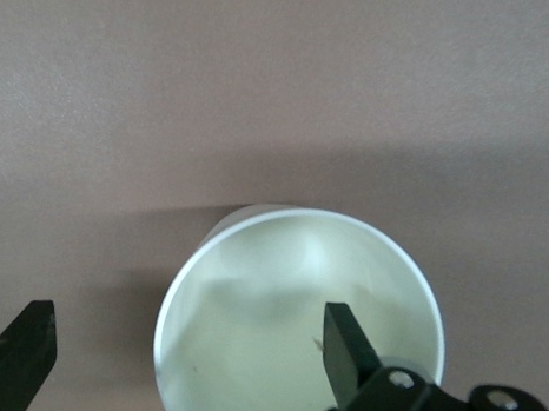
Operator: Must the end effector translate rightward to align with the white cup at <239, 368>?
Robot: Yes.
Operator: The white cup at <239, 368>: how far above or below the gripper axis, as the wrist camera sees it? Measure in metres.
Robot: Offset is 0.019 m down.
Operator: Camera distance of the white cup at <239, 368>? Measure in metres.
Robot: Its depth is about 0.173 m.
